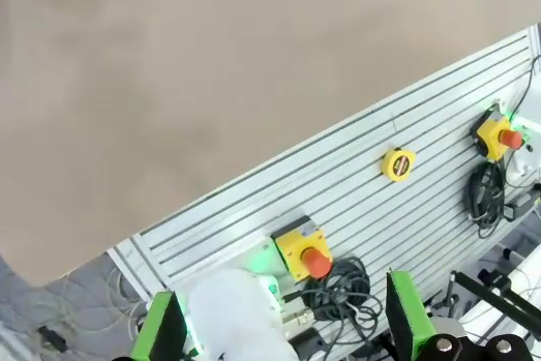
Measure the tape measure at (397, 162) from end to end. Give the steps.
Physical size: about 5.7 cm
Opposite edges: (391, 178), (403, 150)
Size in the image = sqrt((403 - 391)^2 + (178 - 150)^2) = 30 px
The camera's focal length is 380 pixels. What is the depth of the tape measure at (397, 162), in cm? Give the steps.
Distance from the camera = focal length * physical size / size in the image = 380 * 5.7 / 30 = 72.2 cm
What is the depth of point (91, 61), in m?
0.32
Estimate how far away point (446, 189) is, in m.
0.78
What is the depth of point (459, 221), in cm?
83.6
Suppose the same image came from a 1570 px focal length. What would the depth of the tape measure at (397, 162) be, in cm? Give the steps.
Distance from the camera = focal length * physical size / size in the image = 1570 * 5.7 / 30 = 298.3 cm
